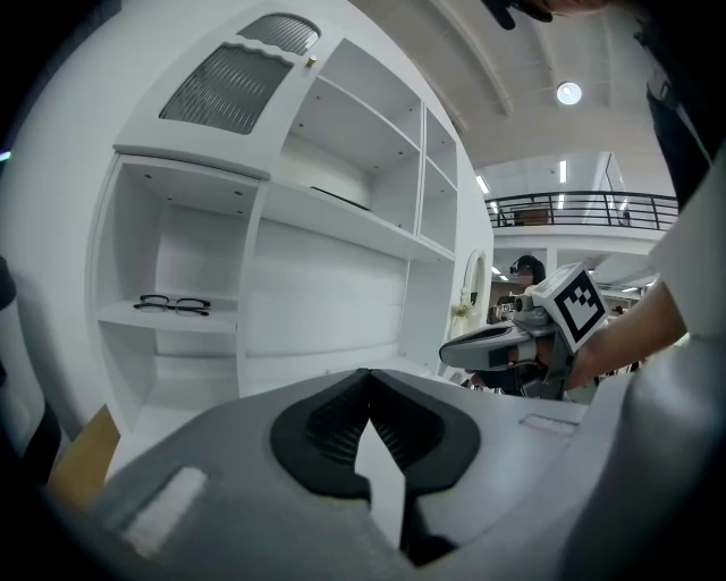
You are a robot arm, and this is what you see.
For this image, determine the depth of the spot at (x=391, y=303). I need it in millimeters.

815 mm

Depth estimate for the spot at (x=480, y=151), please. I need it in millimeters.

3386 mm

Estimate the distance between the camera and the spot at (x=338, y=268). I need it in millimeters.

624 mm

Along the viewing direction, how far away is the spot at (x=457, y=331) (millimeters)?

1226 mm

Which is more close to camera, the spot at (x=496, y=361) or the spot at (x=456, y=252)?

The spot at (x=496, y=361)

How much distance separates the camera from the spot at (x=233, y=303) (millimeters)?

416 mm

